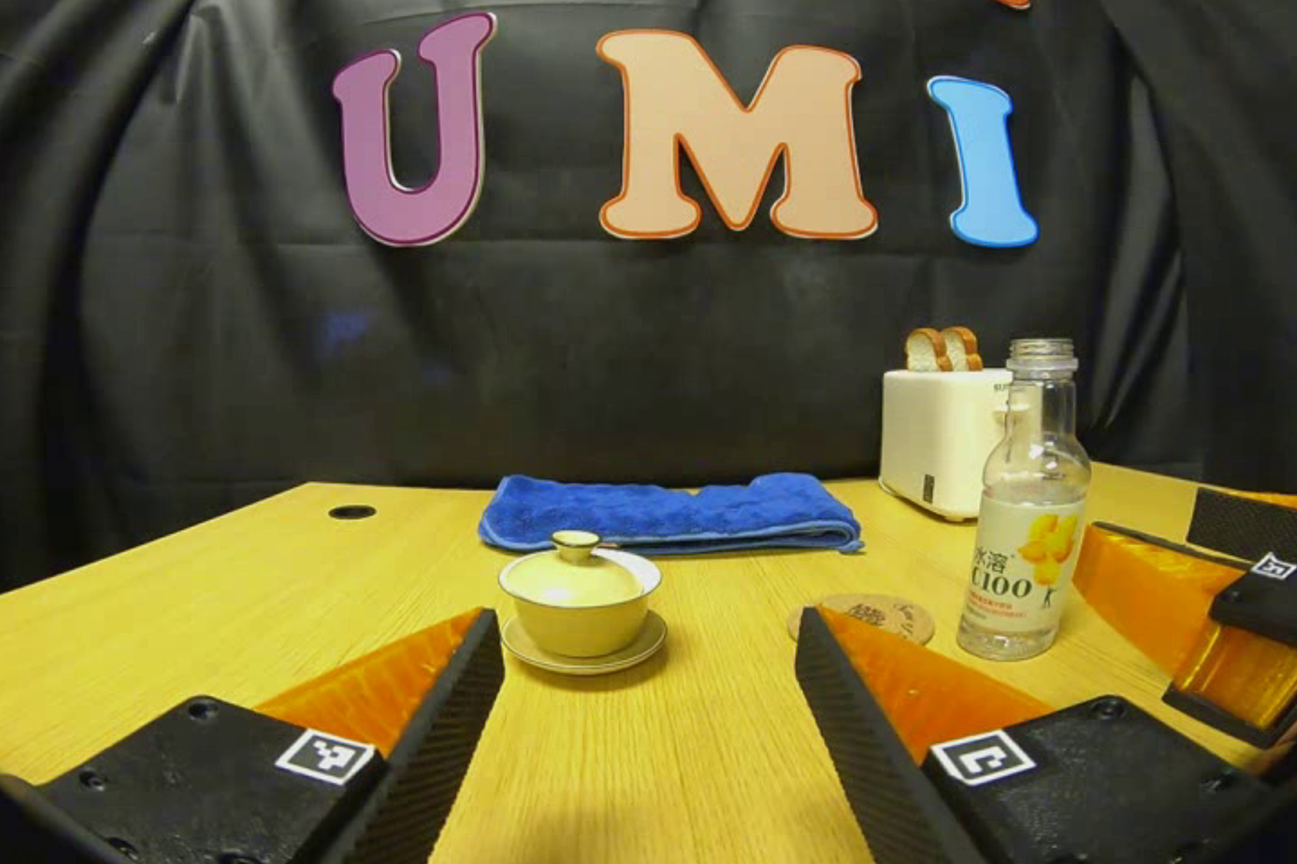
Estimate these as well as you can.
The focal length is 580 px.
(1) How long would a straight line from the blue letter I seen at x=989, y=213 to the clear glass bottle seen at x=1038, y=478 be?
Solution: approximately 59.6 centimeters
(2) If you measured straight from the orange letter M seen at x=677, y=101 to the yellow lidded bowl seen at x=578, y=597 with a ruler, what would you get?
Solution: approximately 59.7 centimeters
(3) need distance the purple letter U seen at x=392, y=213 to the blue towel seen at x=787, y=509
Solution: approximately 57.5 centimeters
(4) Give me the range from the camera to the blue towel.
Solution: approximately 47.6 centimeters
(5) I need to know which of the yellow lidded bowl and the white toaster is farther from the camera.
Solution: the white toaster
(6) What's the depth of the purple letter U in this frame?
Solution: approximately 62.5 centimeters
